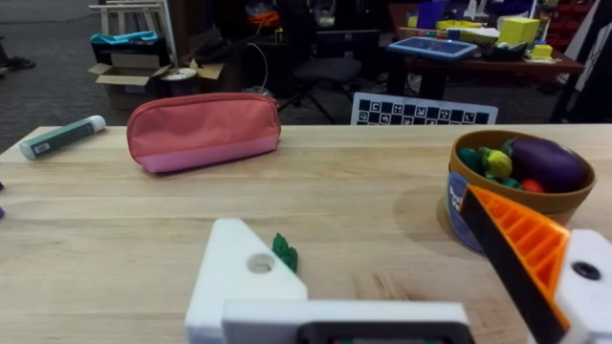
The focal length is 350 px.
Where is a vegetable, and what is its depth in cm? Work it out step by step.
Position in the image: (547, 163)
Edge pixels: (536, 181), (552, 142)
Apparent span = √((552 − 536)² + (181 − 142)²) = 42 px
Actual span ≈ 4.7 cm
Depth = focal length × actual span ÷ apparent span = 350 × 4.7 ÷ 42 = 39.2 cm
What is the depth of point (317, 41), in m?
3.099
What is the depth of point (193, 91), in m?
3.014
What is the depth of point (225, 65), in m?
3.049
